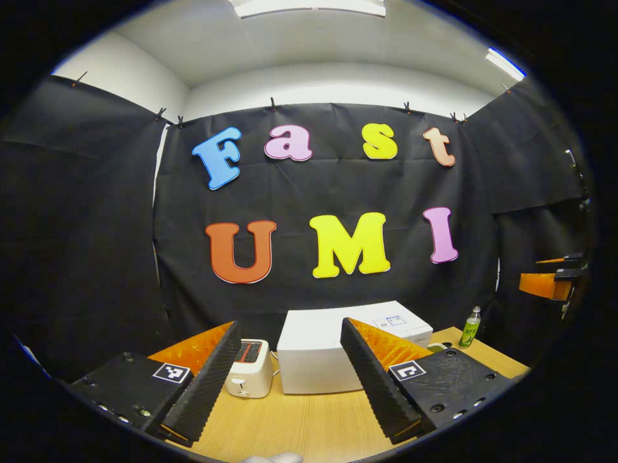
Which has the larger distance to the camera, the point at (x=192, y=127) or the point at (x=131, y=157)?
point at (x=192, y=127)
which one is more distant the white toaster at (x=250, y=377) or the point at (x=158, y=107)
point at (x=158, y=107)
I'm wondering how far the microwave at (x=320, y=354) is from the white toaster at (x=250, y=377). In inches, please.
7.5
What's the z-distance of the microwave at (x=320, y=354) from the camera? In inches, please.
15.1
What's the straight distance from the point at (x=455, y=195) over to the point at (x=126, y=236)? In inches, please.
59.0
